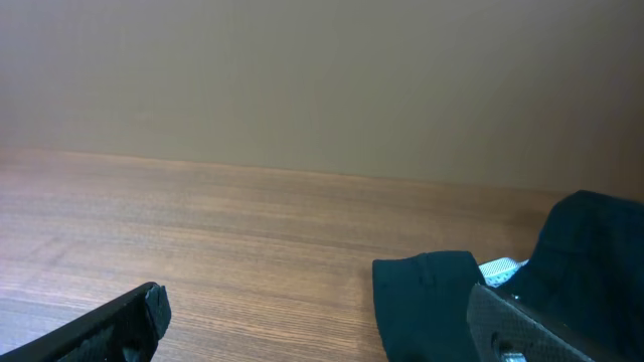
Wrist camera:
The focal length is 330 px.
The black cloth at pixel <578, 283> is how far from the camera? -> 340 millimetres
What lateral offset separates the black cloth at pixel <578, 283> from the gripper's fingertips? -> 272 millimetres right
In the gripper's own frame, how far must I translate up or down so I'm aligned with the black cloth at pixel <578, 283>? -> 169 millimetres down
